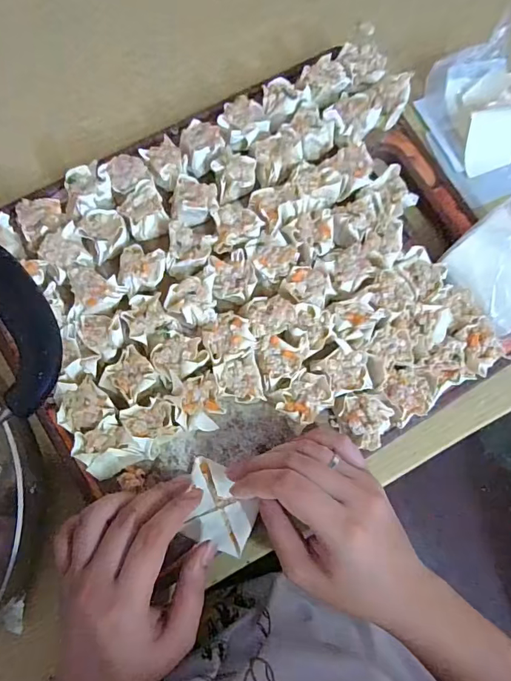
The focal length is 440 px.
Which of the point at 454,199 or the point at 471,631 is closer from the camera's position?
the point at 471,631

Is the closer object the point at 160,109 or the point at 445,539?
the point at 160,109

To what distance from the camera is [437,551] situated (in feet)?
4.58

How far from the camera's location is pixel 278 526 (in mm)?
264

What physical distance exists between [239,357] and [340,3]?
0.35 m

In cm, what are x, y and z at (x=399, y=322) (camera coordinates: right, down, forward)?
(10.4, -1.0, 34.5)

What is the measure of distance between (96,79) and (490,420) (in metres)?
0.43

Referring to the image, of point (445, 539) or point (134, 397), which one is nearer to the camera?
point (134, 397)

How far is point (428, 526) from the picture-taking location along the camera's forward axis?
140.3 centimetres

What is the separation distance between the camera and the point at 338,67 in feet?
1.32

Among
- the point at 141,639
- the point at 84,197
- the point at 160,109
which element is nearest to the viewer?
the point at 141,639

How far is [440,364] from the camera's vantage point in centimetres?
33.5

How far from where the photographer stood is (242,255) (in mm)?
335

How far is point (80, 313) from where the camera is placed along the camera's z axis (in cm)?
30.9

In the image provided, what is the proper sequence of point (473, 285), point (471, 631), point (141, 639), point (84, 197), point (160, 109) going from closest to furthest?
point (141, 639), point (471, 631), point (84, 197), point (473, 285), point (160, 109)

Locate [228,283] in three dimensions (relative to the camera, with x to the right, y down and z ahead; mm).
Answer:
(-21, -39, 331)

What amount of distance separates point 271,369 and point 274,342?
20mm

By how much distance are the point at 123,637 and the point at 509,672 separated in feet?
0.79

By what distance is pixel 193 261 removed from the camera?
0.32 metres

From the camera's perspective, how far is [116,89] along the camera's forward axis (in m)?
0.41

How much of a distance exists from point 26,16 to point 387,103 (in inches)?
13.34

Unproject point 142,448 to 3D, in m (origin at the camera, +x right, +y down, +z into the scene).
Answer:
(-0.076, 0.073, 0.283)

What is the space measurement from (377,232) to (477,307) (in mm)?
92
